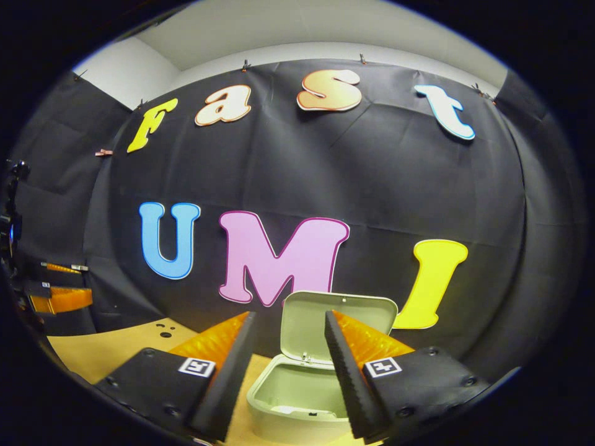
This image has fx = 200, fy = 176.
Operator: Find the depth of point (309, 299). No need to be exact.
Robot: Its depth is about 29 cm.
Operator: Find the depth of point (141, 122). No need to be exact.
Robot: Its depth is about 61 cm.
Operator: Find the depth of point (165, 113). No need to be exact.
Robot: Its depth is about 58 cm.
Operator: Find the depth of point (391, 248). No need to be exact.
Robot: Its depth is about 42 cm.
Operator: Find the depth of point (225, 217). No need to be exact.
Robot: Its depth is about 52 cm.
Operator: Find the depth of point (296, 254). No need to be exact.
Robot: Its depth is about 47 cm.
